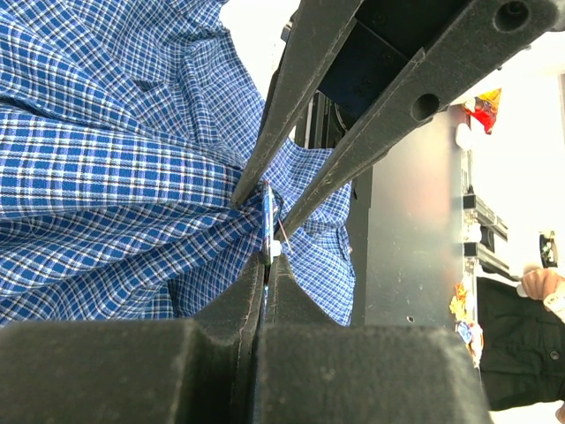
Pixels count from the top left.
Estimate depth: the spot at column 286, row 96. Use inches. Just the number.
Answer: 5.0
The spot at column 444, row 351 is how far from the camera (inches)? Just the number.
Answer: 1.3
Compared with the spot at column 398, row 312, is the spot at column 465, row 83 closer to the camera?
Answer: Yes.
the depth at the spot at column 387, row 193 (inches)? Just the number.
Answer: 21.4
Compare the spot at column 295, row 314 with the spot at column 407, row 176: which one is closer to the camera?
Answer: spot at column 295, row 314
What's the 3D distance the spot at column 387, row 193 to the spot at column 465, row 83 (inches)? Just the number.
Answer: 17.5
